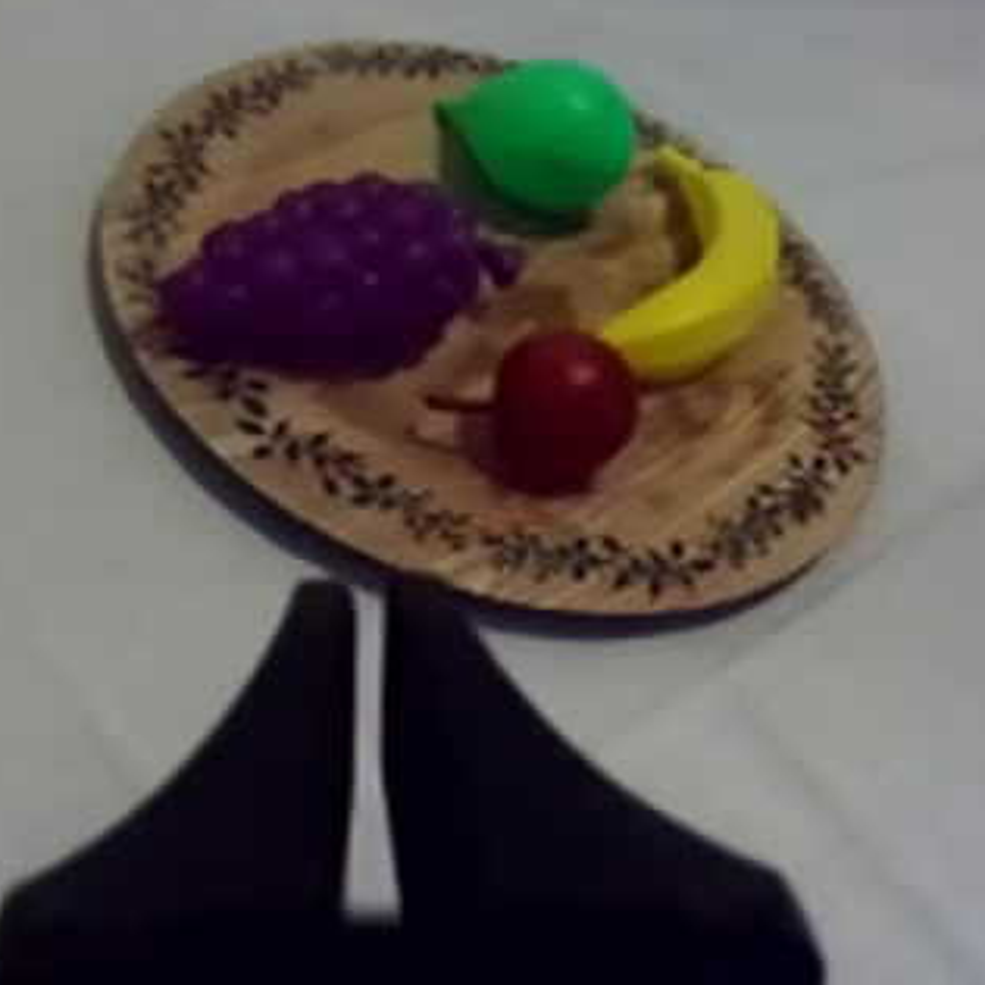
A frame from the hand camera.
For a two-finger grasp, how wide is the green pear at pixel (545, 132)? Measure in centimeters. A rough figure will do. I'd put it at 7 centimeters.
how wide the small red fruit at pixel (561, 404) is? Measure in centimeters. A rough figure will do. I'd estimate 5 centimeters.
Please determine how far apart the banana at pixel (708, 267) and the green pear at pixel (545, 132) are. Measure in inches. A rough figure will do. About 3 inches apart.
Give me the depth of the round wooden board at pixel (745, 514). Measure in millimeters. Somewhere near 418 millimeters.
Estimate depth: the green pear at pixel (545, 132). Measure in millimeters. About 494 millimeters.
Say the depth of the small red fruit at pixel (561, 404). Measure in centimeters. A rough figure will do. Looks like 39 centimeters.
